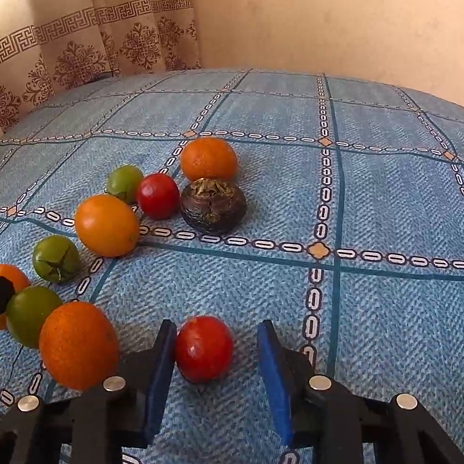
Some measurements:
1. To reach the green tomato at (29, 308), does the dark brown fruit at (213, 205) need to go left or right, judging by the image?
Left.
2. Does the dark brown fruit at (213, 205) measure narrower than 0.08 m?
Yes.
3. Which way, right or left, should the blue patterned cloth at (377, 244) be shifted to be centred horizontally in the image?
Left.
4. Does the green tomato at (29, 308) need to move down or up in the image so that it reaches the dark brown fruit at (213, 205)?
Up.
